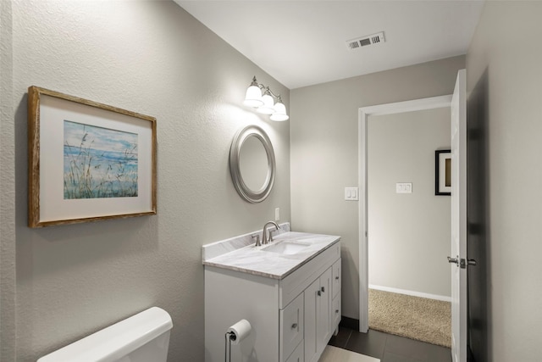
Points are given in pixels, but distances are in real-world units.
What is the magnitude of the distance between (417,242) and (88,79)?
3395 mm

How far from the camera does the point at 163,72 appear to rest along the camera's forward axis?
146 cm

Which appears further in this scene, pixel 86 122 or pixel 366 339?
pixel 366 339

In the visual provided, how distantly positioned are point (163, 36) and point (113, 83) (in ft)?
1.43

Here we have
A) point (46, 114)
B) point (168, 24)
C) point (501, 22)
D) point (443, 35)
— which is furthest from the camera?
point (443, 35)

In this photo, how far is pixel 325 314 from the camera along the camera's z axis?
2092 mm

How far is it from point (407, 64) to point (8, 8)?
2.47 m

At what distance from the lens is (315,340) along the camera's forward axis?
6.22ft

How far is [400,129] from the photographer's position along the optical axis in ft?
10.7

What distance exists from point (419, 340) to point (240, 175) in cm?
203

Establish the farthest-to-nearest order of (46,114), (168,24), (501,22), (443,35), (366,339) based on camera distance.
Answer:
(366,339)
(443,35)
(168,24)
(501,22)
(46,114)

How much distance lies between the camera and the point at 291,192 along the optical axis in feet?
9.25

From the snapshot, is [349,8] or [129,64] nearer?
[129,64]

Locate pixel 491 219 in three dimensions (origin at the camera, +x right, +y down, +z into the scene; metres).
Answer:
(1.15, 0.20, 1.43)

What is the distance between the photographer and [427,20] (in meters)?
1.71

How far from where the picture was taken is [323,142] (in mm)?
2664

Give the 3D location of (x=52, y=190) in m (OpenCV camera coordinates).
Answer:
(-0.80, 0.03, 1.00)

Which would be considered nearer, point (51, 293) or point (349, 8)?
point (51, 293)

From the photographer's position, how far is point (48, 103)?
39.0 inches

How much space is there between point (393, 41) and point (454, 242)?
1.43 metres

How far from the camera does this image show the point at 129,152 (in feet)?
4.19

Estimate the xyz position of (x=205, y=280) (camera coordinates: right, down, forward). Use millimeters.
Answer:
(-406, 613, 1697)

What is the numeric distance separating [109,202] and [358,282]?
7.07 feet
